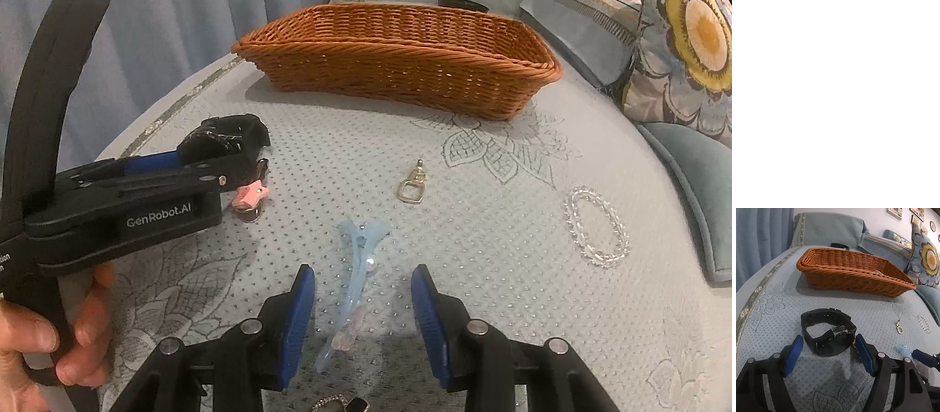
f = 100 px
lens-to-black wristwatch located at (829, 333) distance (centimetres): 9.1
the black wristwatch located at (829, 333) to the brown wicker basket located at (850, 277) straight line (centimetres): 11.1
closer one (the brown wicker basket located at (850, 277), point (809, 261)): brown wicker basket located at (850, 277)
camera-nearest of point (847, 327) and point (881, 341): point (847, 327)
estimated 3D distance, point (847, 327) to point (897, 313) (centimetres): 15.1
